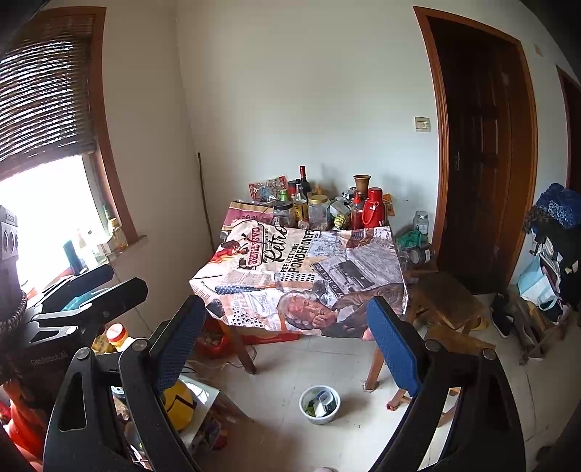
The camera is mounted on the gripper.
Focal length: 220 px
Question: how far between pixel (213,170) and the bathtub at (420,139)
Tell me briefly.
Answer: I can't spot any bathtub.

